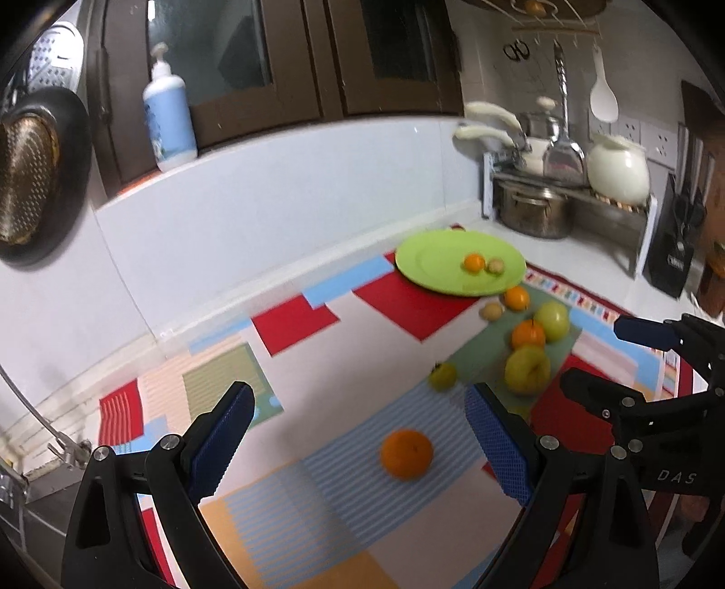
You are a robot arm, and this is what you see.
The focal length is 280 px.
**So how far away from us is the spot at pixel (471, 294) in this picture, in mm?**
About 353 mm.

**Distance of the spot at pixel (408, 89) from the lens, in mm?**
About 443 mm.

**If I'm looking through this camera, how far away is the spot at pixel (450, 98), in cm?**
About 51 cm.

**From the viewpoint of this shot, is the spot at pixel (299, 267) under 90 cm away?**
Yes.

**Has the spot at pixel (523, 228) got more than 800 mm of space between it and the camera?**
No.

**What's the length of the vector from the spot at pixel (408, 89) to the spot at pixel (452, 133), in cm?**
About 13 cm.

